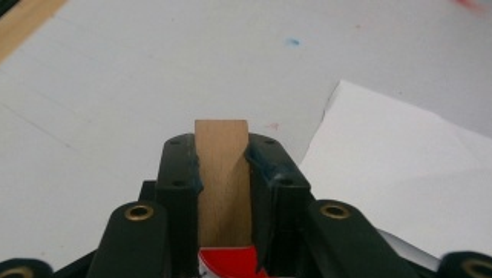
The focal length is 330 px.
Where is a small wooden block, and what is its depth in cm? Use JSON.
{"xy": [221, 134], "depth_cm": 10.4}
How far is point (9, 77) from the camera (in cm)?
35.5
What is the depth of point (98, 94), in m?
0.32
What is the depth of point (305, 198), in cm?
8.2
